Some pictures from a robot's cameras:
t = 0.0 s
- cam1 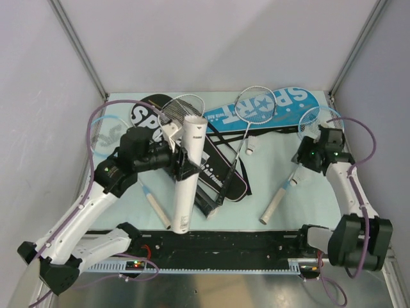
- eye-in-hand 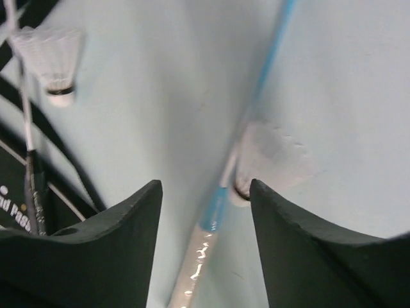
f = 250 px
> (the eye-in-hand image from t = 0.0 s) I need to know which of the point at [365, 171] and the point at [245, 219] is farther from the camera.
the point at [245, 219]
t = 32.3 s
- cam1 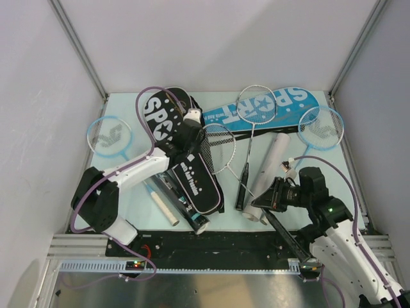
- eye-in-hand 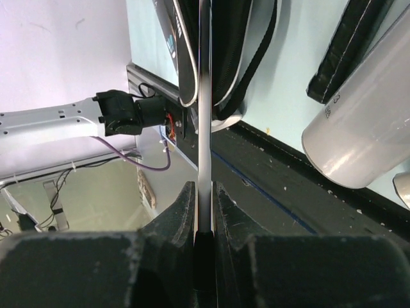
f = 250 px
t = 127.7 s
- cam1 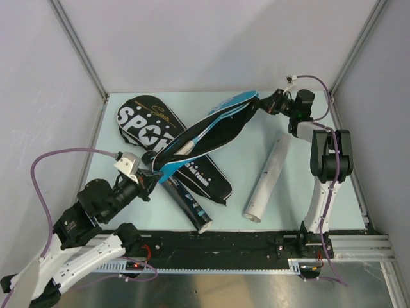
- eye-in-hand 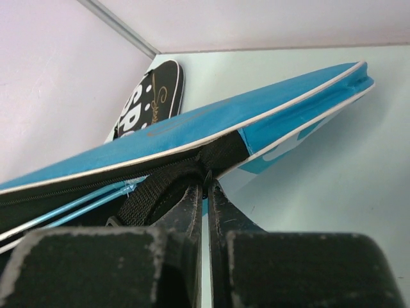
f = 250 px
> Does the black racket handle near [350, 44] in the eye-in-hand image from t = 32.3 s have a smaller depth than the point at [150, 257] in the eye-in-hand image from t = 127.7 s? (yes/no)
no
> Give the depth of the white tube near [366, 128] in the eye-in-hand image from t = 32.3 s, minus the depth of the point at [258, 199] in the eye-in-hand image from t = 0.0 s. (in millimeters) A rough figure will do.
26 mm
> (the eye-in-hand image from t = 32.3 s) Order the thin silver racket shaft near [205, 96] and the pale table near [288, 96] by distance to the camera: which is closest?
the thin silver racket shaft
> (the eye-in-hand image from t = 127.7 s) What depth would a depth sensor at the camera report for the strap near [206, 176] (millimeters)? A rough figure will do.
145 mm
